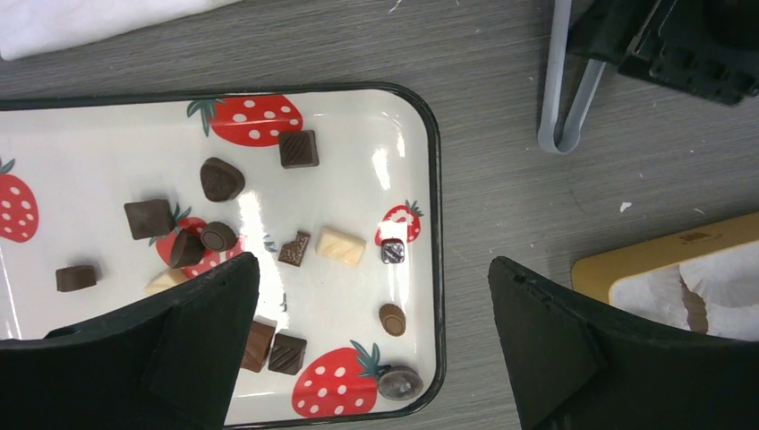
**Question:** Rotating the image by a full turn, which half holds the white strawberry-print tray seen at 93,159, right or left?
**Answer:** left

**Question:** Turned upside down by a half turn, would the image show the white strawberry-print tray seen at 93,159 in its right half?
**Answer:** yes

